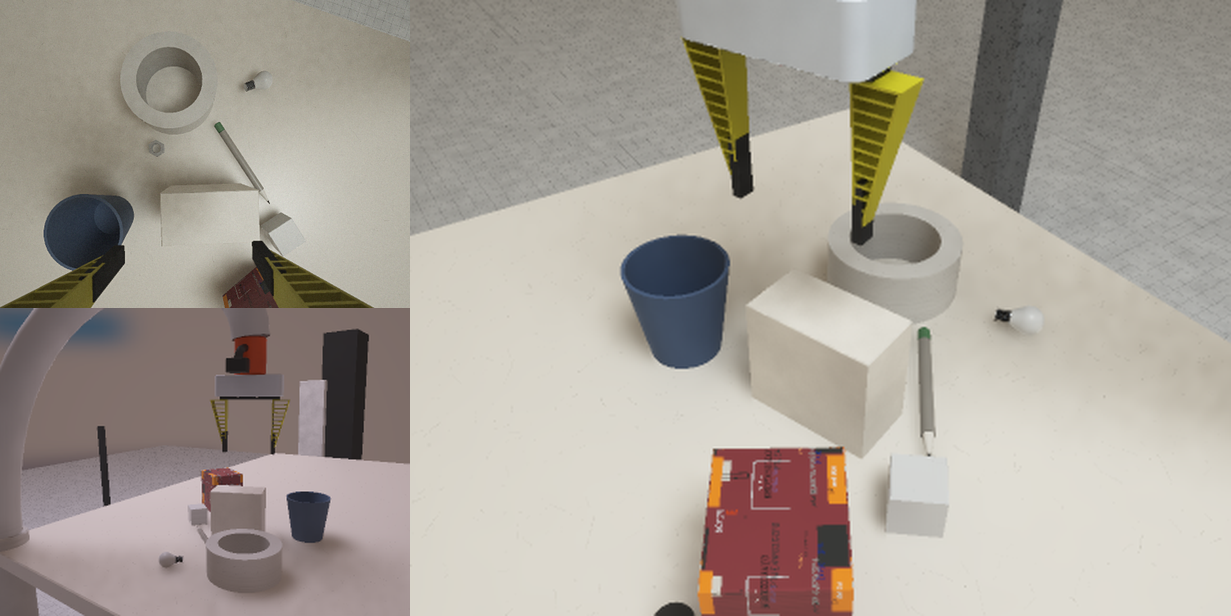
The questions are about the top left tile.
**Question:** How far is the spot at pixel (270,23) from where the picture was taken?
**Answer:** Seen from the camera, the spot at pixel (270,23) lies at a depth of 31.1 cm.

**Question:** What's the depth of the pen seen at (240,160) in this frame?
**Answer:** The estimated depth of the pen seen at (240,160) from the camera is 28.8 cm.

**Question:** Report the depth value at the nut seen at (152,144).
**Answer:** The scene depth at the nut seen at (152,144) is 28.7 cm.

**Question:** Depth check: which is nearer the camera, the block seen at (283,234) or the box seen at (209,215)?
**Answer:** In the depth comparison of the block seen at (283,234) and the box seen at (209,215), the closer one is the box.

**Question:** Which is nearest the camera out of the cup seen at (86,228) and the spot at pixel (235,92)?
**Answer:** Of the two, the cup seen at (86,228) and the spot at pixel (235,92), the one nearest the camera is the cup seen at (86,228).

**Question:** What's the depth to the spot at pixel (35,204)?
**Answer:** Along the camera's viewing axis, the spot at pixel (35,204) is 28.5 cm out.

